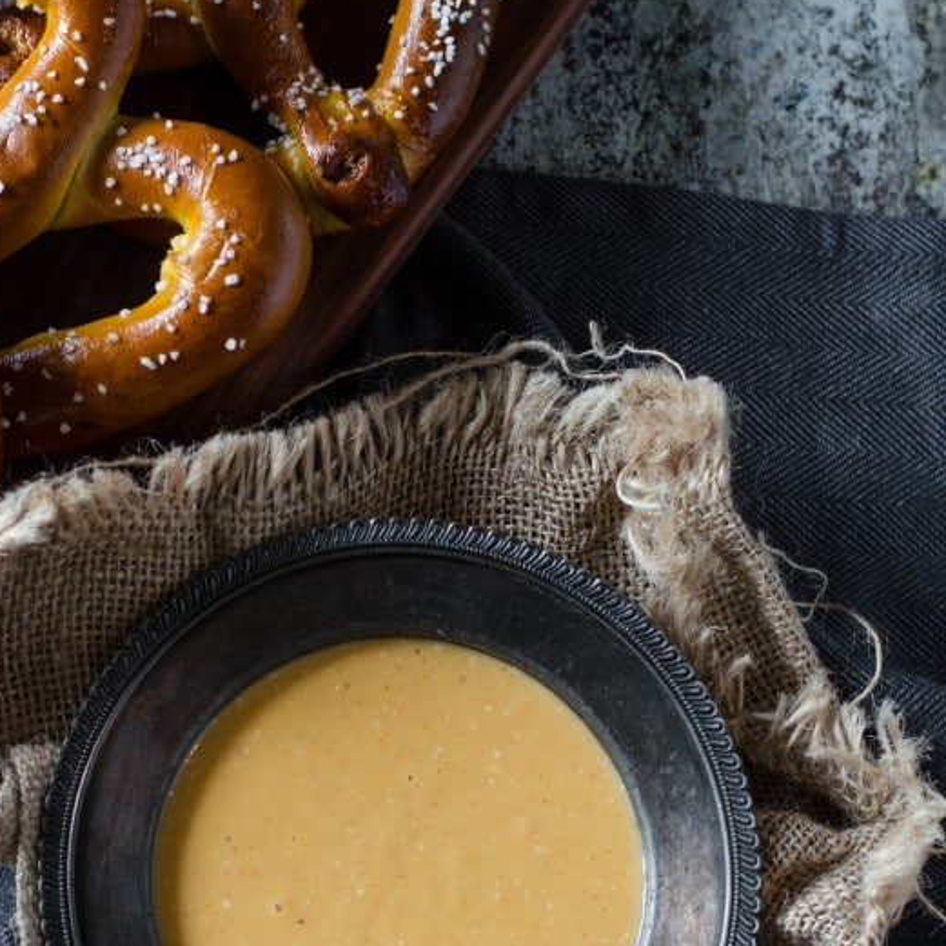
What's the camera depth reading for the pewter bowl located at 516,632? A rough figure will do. ~24 inches
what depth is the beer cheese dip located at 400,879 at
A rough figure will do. ~24 inches
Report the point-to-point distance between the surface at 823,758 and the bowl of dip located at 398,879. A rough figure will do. ~4 inches
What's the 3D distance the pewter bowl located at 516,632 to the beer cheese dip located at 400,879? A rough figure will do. ~2 inches
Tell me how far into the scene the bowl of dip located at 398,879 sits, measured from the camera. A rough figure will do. ~24 inches
